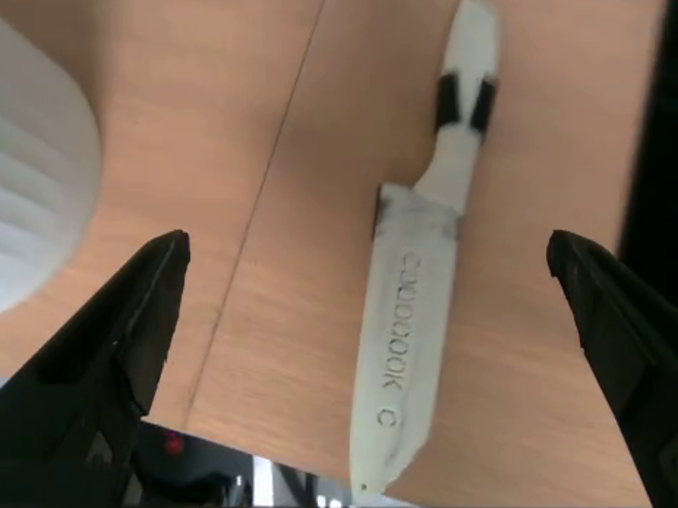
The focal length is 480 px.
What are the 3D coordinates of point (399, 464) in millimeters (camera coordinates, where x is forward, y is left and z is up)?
(225, -28, -99)

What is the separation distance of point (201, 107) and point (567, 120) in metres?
0.20

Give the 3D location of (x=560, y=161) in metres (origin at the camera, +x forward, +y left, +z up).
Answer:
(0.258, -0.119, 0.050)

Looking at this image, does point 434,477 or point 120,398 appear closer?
point 120,398

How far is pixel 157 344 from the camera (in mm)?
102

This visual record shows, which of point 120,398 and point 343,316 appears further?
point 343,316

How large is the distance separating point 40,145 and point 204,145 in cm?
7.9

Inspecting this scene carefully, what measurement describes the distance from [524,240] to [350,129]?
0.11 meters

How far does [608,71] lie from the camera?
0.27 m

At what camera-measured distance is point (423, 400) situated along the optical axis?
0.746 feet

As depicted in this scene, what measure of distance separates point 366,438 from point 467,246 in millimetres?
109

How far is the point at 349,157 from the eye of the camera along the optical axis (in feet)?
0.85

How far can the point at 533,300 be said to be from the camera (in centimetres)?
24.6

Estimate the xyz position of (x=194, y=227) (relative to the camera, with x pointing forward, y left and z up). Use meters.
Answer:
(0.255, 0.077, 0.014)

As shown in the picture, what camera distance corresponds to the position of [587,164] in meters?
0.26

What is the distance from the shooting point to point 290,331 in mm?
244

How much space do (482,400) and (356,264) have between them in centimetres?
9.3

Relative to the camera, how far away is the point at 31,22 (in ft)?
0.91

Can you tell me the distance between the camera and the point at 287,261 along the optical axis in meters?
0.25

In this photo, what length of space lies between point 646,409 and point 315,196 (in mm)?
193
